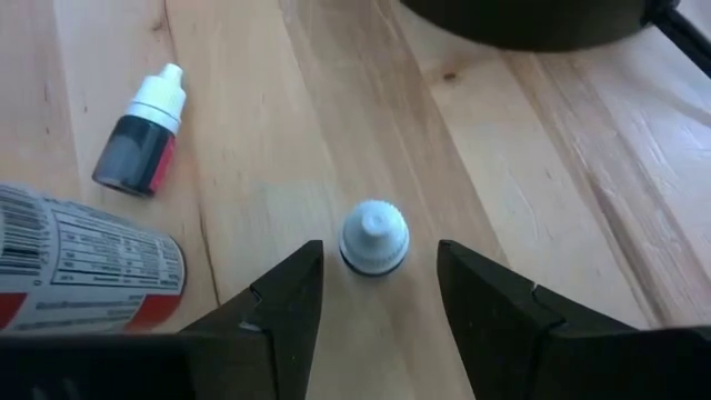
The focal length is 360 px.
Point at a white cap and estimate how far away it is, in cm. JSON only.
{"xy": [373, 233], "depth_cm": 8.3}
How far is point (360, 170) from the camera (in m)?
0.129
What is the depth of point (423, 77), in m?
0.138
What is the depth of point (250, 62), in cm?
14.2
